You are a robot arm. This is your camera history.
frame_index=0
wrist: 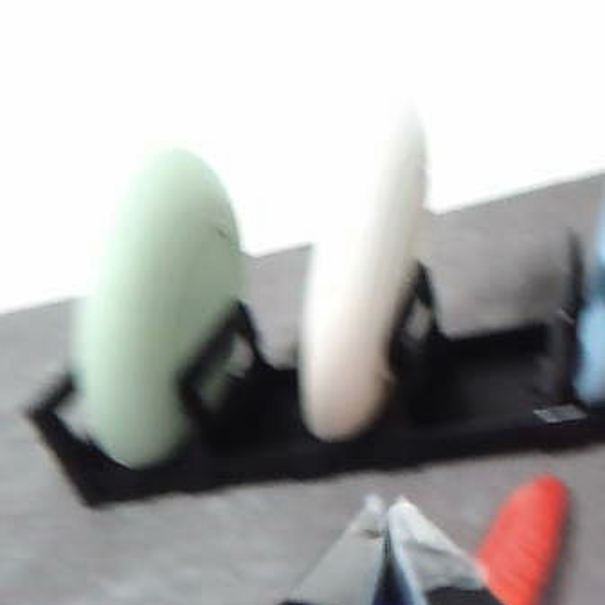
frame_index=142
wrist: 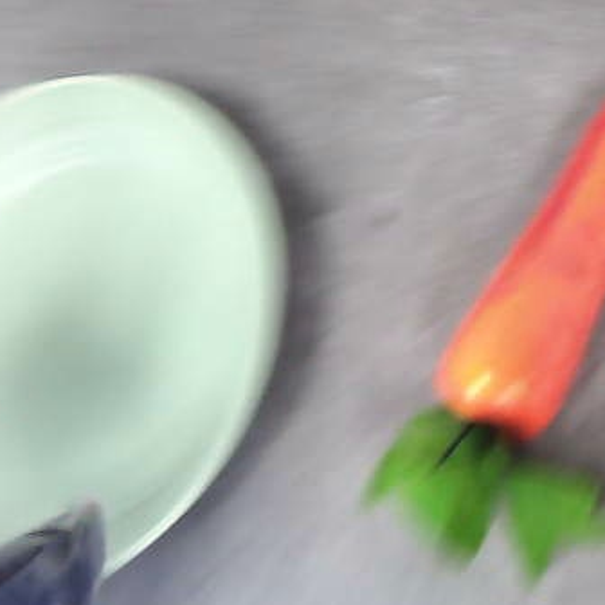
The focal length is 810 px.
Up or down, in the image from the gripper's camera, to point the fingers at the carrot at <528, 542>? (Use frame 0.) down
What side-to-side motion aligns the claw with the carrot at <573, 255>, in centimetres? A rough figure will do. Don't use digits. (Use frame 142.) right by six centimetres
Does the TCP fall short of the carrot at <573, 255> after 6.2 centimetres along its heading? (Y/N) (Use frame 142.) Y
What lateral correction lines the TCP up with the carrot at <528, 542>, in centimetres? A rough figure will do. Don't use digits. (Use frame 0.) right by six centimetres
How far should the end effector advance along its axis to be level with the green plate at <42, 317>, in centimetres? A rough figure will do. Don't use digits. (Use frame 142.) twenty-one centimetres
